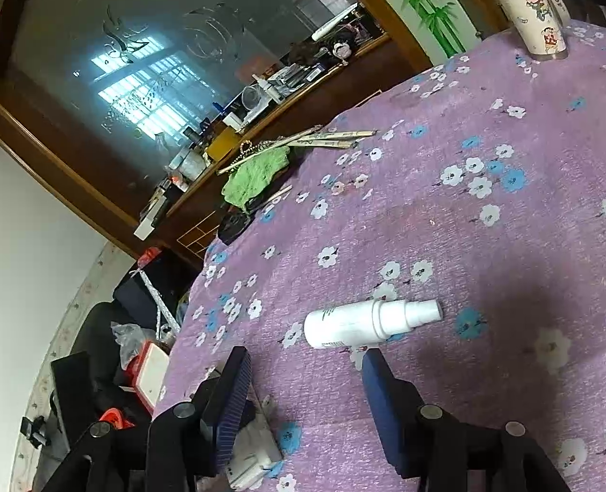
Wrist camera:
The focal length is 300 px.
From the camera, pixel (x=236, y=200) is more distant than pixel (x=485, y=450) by 49 centimeters.
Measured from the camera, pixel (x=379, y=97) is 50 centimeters away.
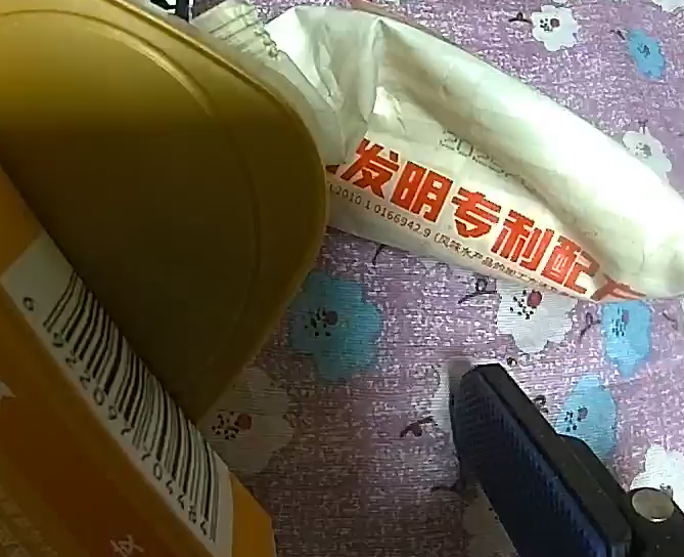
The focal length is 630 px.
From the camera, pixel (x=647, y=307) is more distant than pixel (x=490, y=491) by 4 centimeters.
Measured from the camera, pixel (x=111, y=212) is 7 centimeters away.
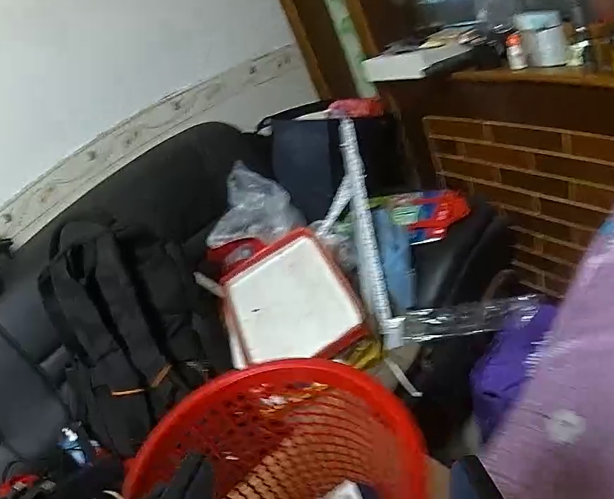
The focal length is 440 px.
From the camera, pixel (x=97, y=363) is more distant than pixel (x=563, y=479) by 55 centimeters.
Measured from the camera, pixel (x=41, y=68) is 101 centimeters away.
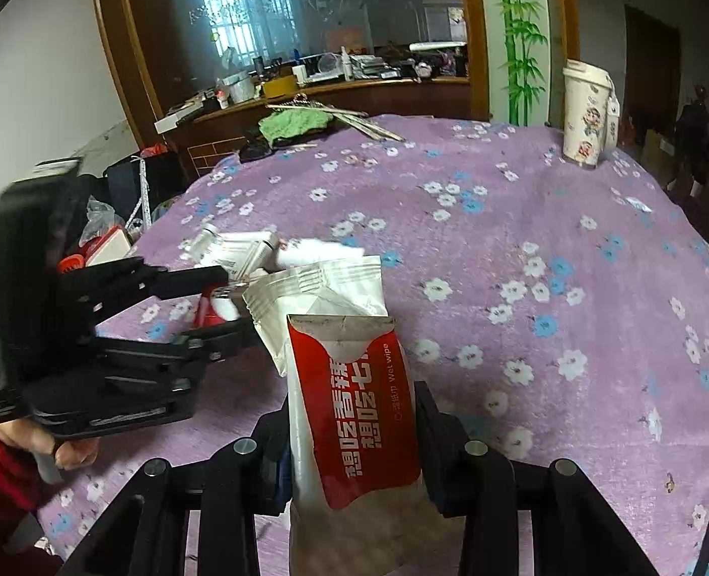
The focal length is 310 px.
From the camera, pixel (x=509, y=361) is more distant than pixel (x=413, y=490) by 10 centimeters.
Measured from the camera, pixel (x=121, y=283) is 15 centimeters away.
